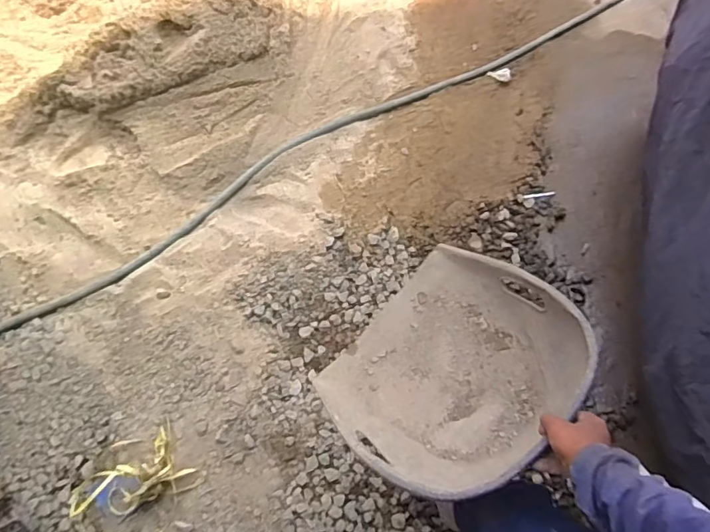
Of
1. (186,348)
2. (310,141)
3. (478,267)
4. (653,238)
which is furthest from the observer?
(310,141)

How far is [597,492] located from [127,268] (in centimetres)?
130.7

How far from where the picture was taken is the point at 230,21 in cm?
153.4

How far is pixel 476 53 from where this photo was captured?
189.9cm

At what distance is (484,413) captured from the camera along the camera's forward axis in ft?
2.792

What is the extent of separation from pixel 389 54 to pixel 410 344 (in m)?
1.241

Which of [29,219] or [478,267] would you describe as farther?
[29,219]

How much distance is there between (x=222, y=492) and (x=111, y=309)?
584mm

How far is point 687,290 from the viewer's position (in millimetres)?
1065

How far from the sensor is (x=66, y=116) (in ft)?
5.018

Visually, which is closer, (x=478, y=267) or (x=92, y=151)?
(x=478, y=267)

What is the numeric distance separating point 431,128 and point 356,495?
115.0 cm

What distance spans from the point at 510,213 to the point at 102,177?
1.220 metres

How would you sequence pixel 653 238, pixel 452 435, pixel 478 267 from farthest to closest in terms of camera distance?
pixel 653 238, pixel 478 267, pixel 452 435

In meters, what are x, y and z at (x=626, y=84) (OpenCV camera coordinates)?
(0.957, -0.641, 1.857)

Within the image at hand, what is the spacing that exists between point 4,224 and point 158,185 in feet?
1.419

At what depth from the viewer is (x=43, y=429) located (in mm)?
1394

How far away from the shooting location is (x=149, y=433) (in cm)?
138.1

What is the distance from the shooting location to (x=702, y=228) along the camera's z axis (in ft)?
3.469

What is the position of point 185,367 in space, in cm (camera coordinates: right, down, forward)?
(-45.9, 27.5, 143.1)

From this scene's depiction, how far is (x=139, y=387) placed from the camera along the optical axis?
1.426 m

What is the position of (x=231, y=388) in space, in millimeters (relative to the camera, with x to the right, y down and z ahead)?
(-332, 329, 1413)
